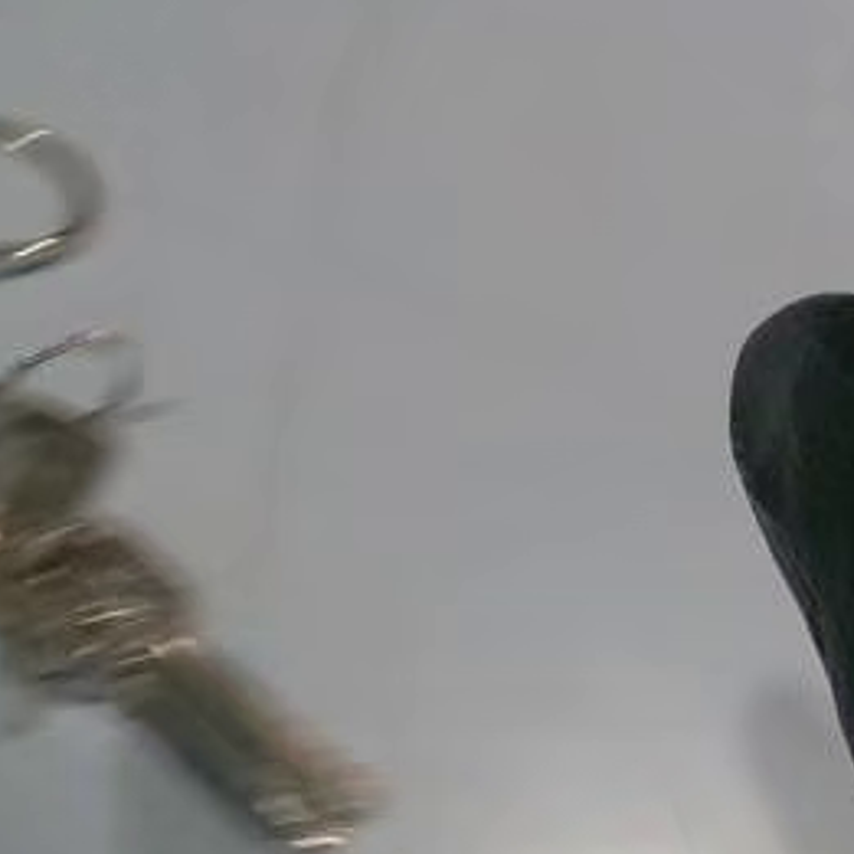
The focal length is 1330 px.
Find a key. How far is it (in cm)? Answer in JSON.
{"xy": [93, 616], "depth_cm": 17.7}
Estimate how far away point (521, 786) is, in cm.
17.4
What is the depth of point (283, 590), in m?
0.188
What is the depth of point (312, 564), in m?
0.192
